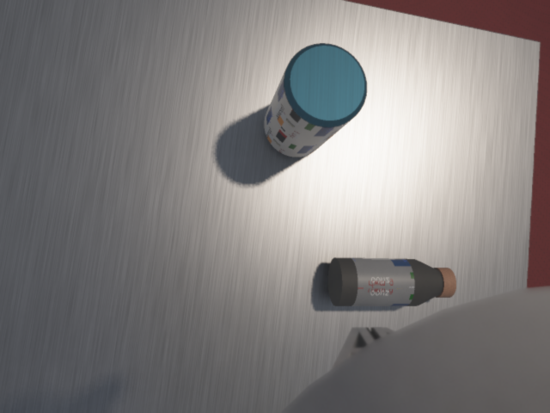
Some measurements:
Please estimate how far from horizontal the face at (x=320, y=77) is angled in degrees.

~0 deg

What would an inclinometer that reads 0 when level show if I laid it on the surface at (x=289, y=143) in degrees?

~90 deg

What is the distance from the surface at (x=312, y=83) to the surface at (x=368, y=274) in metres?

~0.182 meters

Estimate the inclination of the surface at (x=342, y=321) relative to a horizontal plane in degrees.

~0 deg

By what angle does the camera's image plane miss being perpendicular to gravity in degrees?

~10 deg

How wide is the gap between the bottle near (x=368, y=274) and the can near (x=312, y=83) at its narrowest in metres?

~0.106 meters

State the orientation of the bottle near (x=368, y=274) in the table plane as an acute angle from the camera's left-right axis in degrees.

~1 deg

